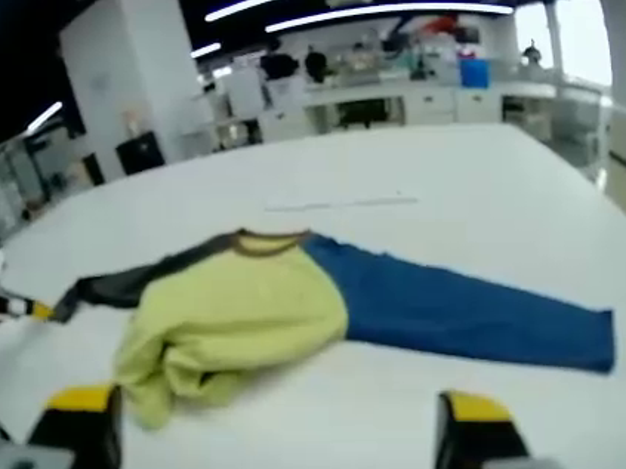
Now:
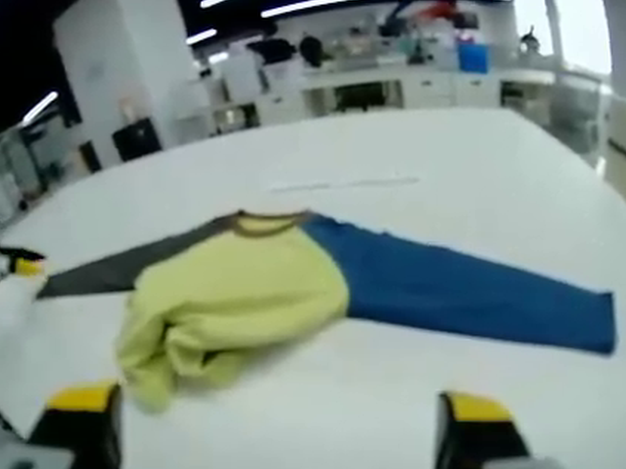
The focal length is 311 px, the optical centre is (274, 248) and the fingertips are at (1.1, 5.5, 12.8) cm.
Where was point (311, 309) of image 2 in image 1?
[309, 332]
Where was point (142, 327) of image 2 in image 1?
[141, 346]
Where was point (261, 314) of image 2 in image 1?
[259, 336]
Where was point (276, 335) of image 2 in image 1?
[273, 357]
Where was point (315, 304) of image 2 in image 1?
[314, 326]
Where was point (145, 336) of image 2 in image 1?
[144, 355]
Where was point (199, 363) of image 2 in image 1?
[196, 383]
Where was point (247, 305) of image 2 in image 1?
[246, 326]
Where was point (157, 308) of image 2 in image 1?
[156, 328]
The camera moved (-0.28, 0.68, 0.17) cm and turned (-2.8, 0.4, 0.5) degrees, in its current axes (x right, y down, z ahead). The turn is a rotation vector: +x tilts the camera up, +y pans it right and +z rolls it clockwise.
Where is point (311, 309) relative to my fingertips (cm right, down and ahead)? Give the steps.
In image 1: (309, 332)
Lens distortion: small
Corrected for the turn = (309, 332) rotated by (2.8, -0.4, -0.5) degrees = (307, 316)
Shift in y = 316 - 309 = 7 px, too small to triangulate
Depth ~ 30.5 cm
Right of the camera ~ 3.7 cm
Down from the camera ~ 6.2 cm
Offset = (right, down, depth) - fingertips = (3.7, 6.2, 30.5) - (1.1, 5.5, 12.8) = (2.6, 0.7, 17.7) cm
Would the fingertips close on that exact spot? no
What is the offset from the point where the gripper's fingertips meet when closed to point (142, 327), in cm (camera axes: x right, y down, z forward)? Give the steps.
In image 1: (141, 346)
Lens distortion: too large to triangulate
Depth ~ 27.0 cm
Right of the camera ~ -12.5 cm
Down from the camera ~ 7.5 cm
Offset = (right, down, depth) - fingertips = (-12.5, 7.5, 27.0) - (1.1, 5.5, 12.8) = (-13.6, 2.0, 14.2) cm
Would the fingertips close on that exact spot? no
